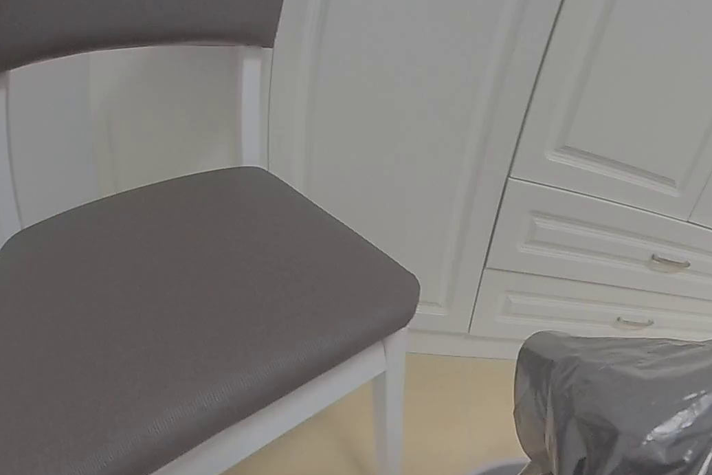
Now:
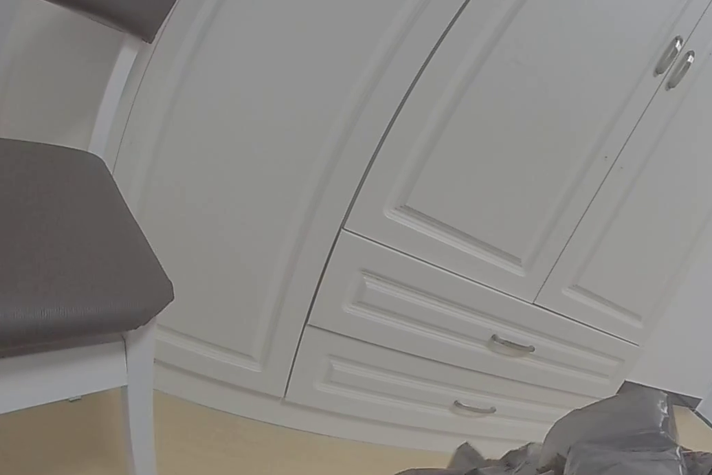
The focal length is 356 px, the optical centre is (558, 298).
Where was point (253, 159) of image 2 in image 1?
[411, 129]
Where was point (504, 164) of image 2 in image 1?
[653, 90]
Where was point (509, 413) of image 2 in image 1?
[666, 324]
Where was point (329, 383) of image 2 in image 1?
[507, 315]
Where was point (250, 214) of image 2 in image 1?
[419, 179]
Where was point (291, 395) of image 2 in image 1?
[474, 330]
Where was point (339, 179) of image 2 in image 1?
[499, 132]
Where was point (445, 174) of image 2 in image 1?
[598, 109]
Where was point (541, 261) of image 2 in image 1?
[695, 180]
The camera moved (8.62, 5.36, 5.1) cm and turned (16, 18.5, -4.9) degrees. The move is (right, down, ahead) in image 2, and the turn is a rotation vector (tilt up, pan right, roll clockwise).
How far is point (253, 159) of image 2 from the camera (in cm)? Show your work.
Same point in image 1: (411, 129)
Lens distortion: too large to triangulate
Estimated depth ≈ 40.5 cm
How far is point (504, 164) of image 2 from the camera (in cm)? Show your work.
Same point in image 1: (653, 90)
Lens distortion: too large to triangulate
Estimated depth ≈ 59.9 cm
